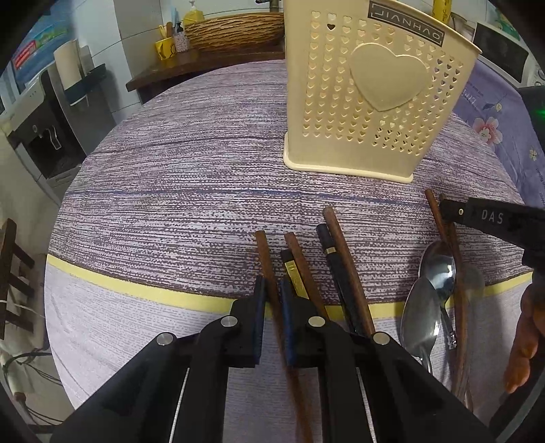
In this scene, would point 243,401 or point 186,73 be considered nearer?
point 243,401

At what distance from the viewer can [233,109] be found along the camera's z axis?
0.242 m

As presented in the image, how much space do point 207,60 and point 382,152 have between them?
630 mm

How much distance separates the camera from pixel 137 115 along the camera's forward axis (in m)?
0.264

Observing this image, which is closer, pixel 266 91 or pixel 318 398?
pixel 318 398

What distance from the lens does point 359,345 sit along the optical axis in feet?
0.220

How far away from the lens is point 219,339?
0.067 m

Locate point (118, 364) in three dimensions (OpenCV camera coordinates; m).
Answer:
(-0.113, 0.098, 0.095)

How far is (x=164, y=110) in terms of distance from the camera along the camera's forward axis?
10.25 inches

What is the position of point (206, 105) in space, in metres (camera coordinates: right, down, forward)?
(-0.097, -0.179, 0.255)

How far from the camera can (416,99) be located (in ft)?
0.329

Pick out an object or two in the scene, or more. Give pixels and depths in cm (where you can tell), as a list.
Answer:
- brown chopstick (264, 258): 13.7 cm
- wicker basket (235, 30)
- cream perforated utensil holder (374, 102): 11.2 cm
- yellow band (136, 286)
- purple striped cloth (191, 177): 17.8 cm

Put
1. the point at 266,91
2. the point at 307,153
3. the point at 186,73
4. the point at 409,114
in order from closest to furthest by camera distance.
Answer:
the point at 409,114, the point at 307,153, the point at 266,91, the point at 186,73

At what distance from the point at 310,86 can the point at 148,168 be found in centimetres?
18.0

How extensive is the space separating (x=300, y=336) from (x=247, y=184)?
13.1 cm

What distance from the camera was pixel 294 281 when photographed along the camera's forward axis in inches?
4.92

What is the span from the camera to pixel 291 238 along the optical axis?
141 mm

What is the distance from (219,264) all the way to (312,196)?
0.294 ft
